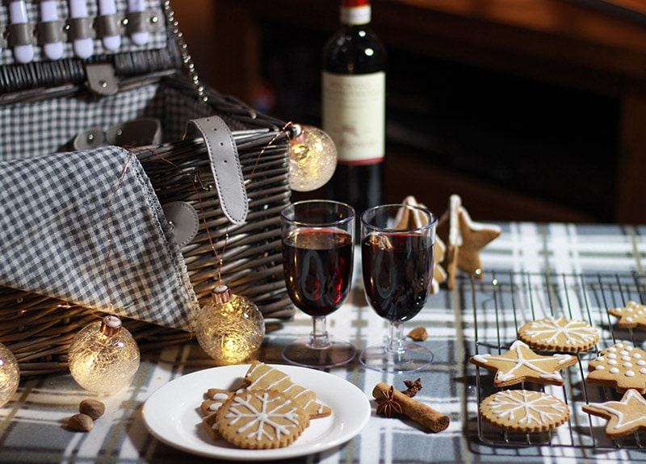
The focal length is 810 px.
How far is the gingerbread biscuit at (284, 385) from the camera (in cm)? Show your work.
Endpoints: (245, 373), (331, 411)
True size ~ 10.3 cm
Apparent size = sqrt((331 - 245)**2 + (411 - 373)**2) = 94 px
Distance from the camera = focal length * true size / apparent size = 810 * 10.3 / 94 = 88.8 cm
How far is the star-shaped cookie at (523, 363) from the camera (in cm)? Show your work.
Endpoints: (470, 362), (577, 359)
True size ~ 12.2 cm
Apparent size = sqrt((577 - 470)**2 + (362 - 359)**2) = 107 px
Distance from the camera = focal length * true size / apparent size = 810 * 12.2 / 107 = 92.4 cm
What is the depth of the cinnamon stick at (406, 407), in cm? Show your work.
Endpoints: (372, 395), (450, 421)
True size ~ 8.7 cm
Apparent size = sqrt((450 - 372)**2 + (421 - 395)**2) = 82 px
Distance from the camera = focal length * true size / apparent size = 810 * 8.7 / 82 = 85.9 cm
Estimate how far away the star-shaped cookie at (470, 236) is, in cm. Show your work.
Endpoints: (456, 194), (451, 289)
True size ~ 14.3 cm
Apparent size = sqrt((456 - 451)**2 + (289 - 194)**2) = 95 px
Distance from the camera = focal length * true size / apparent size = 810 * 14.3 / 95 = 121.9 cm
